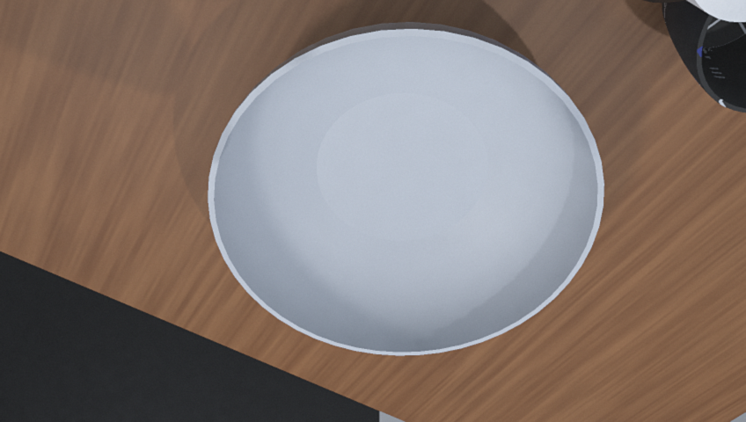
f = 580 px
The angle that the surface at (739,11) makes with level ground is 0°.
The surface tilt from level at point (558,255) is 70°.
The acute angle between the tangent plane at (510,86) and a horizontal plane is 39°.
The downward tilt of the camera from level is 55°.
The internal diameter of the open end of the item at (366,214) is 0.16 metres.
